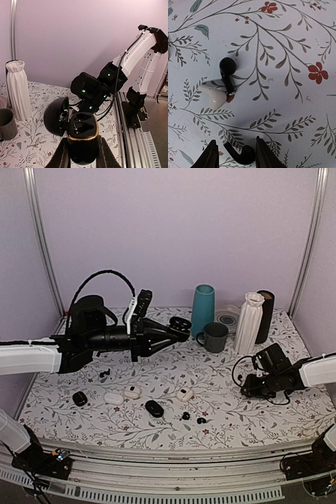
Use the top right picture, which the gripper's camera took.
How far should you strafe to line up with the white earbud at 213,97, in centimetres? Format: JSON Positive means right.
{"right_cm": -2}

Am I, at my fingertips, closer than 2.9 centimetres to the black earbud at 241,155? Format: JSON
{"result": true}

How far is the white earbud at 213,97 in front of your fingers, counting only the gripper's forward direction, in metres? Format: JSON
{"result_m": 0.02}

